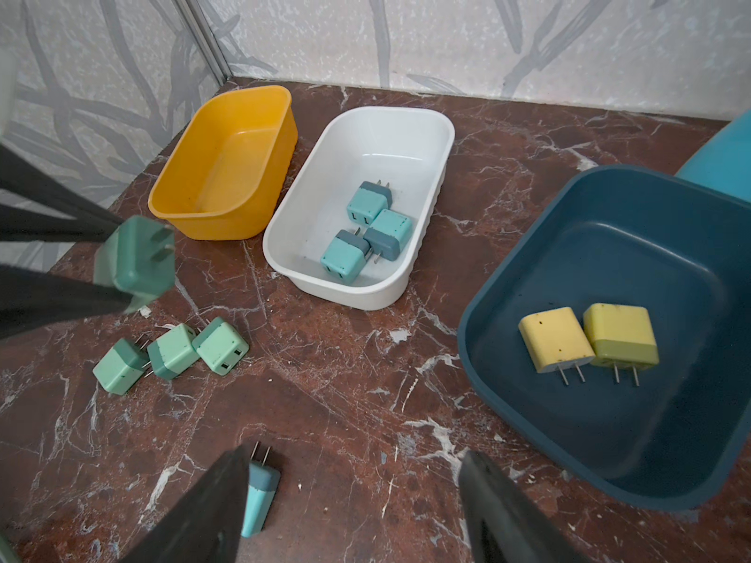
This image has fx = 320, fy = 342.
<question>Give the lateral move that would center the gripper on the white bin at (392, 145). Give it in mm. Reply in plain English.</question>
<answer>51 millimeters to the right.</answer>
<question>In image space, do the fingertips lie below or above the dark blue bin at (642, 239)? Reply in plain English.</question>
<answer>The fingertips appear below the dark blue bin at (642, 239) in the photo.</answer>
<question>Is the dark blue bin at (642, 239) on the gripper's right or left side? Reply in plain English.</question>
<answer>Going by the photo, right.</answer>
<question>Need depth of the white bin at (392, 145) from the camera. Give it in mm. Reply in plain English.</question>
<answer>Maybe 436 millimeters.</answer>
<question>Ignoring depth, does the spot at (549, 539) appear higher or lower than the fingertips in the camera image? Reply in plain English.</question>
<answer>The spot at (549, 539) is lower in the camera image.</answer>
